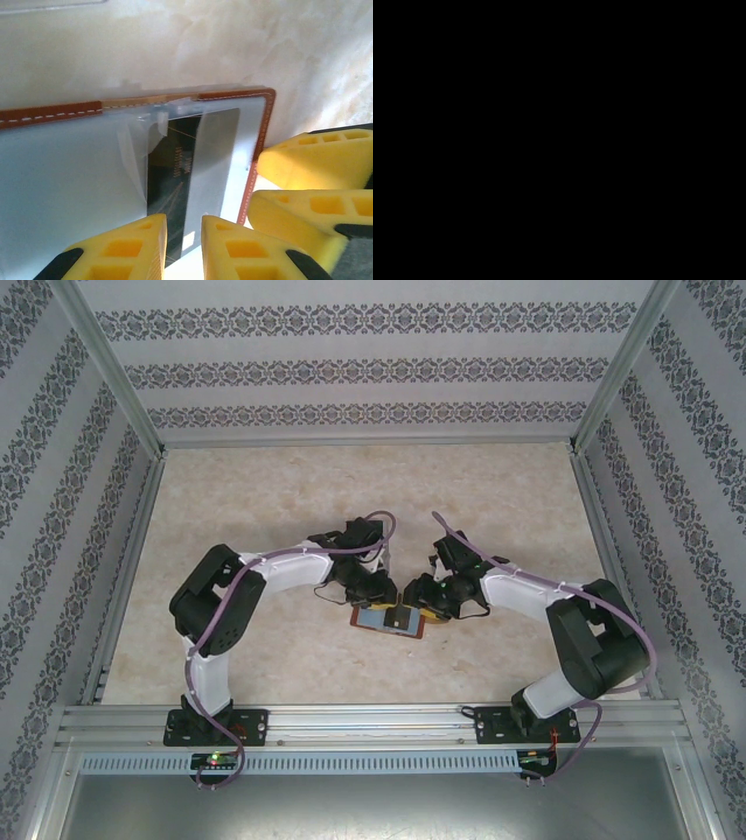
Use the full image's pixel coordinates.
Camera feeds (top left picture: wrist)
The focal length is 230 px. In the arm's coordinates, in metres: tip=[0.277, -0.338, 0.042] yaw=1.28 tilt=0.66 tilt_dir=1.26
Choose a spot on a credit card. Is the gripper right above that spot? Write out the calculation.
Credit card: pixel (215, 158)
Going straight down, the gripper lands at: (153, 194)
Error right in the image ≈ 0.040 m
Error up in the image ≈ 0.007 m
Image right, in the arm's axes = (cos(yaw), sin(yaw)) = (cos(1.28), sin(1.28)) = (0.287, 0.958)
Image up, in the arm's axes = (-sin(yaw), cos(yaw)) = (-0.958, 0.287)
Move = error right * image right + error up * image up = 0.040 * (0.287, 0.958) + 0.007 * (-0.958, 0.287) = (0.005, 0.040) m
New position = tip + move = (0.277, -0.338) + (0.005, 0.040) = (0.282, -0.298) m
Distance to move = sqrt(0.005^2 + 0.040^2) = 0.040 m
Lined up (within 0.02 m)? 0.040 >= 0.02, so no
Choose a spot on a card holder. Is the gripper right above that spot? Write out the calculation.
Card holder: pixel (53, 114)
Going straight down, the gripper lands at: (153, 194)
Error right in the image ≈ -0.033 m
Error up in the image ≈ 0.048 m
Image right, in the arm's axes = (cos(yaw), sin(yaw)) = (cos(1.28), sin(1.28)) = (0.287, 0.958)
Image up, in the arm's axes = (-sin(yaw), cos(yaw)) = (-0.958, 0.287)
Move = error right * image right + error up * image up = -0.033 * (0.287, 0.958) + 0.048 * (-0.958, 0.287) = (-0.055, -0.018) m
New position = tip + move = (0.277, -0.338) + (-0.055, -0.018) = (0.222, -0.356) m
Distance to move = sqrt((-0.055)^2 + (-0.018)^2) = 0.058 m
Lined up (within 0.02 m)? 0.058 >= 0.02, so no
